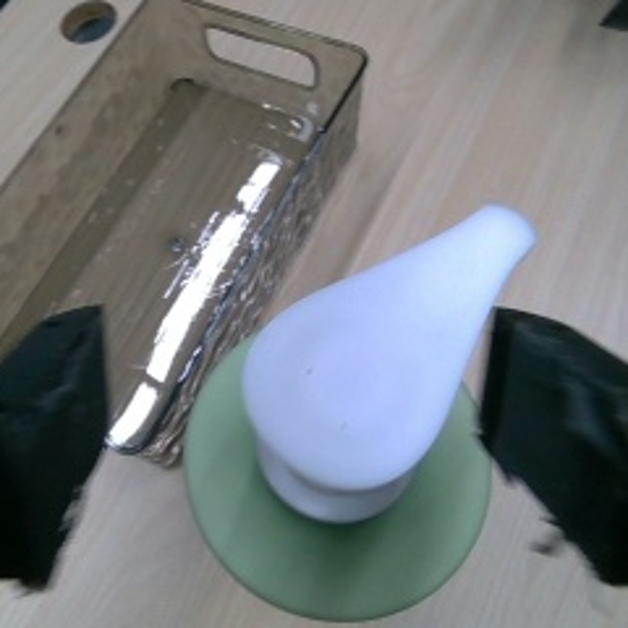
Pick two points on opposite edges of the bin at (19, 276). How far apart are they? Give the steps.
Real span: about 16.7 cm
Edges: (42, 133), (283, 275)
Span in pixels = sqrt((283 - 42)^2 + (275 - 133)^2) = 280 px
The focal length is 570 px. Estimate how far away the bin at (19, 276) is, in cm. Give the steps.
Depth = focal length * real span / span in pixels = 570 * 16.7 / 280 = 34.0 cm
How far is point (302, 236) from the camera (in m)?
0.365
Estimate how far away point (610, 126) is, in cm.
37.8
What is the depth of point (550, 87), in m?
0.395
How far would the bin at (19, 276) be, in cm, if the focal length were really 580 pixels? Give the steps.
Depth = focal length * real span / span in pixels = 580 * 16.7 / 280 = 34.6 cm
